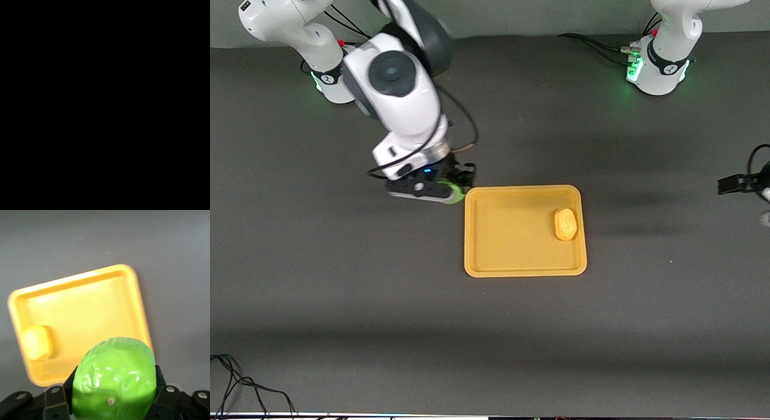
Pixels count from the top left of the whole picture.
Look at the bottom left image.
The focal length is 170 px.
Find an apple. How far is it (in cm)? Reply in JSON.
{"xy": [114, 376], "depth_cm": 10.5}
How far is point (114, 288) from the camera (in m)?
0.432
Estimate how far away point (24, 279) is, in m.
0.448
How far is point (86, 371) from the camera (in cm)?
11.2
